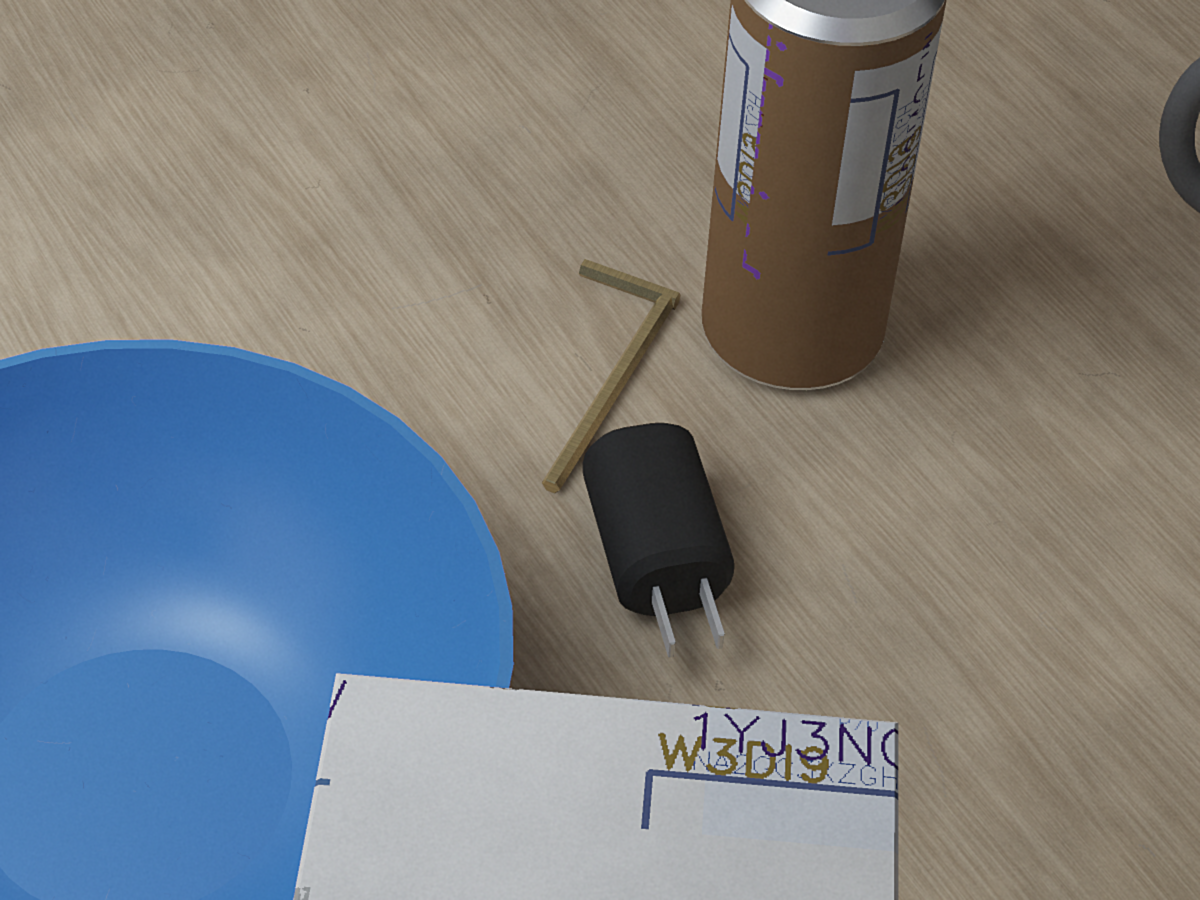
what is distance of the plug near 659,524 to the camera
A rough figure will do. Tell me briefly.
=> 59 centimeters, roughly.
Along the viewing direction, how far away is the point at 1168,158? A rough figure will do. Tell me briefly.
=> Looks like 66 centimeters.
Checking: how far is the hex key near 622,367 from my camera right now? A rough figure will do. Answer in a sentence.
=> It's roughly 65 centimeters from the lens.
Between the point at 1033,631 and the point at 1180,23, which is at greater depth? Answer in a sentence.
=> The farther one is the point at 1180,23.
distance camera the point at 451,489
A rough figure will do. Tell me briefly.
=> About 55 centimeters from the camera.
